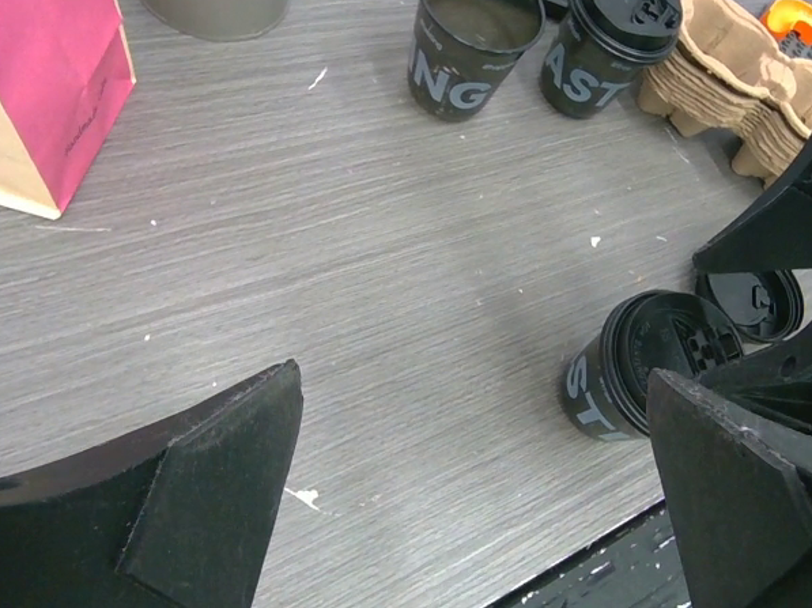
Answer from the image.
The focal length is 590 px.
Fingers closer to the bag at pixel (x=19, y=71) or the lid at pixel (x=633, y=6)? Reply in plain English. -> The bag sits closer.
Tell me the sideways distance I'd have to cover to line up with the cup at pixel (x=616, y=37). Report lengths in mm. Reply in plain English. -> Roughly 97 millimeters to the right.
if the hand moves 600 millimeters straight ahead, does it still fall short of the cup at pixel (x=616, y=37) -> No
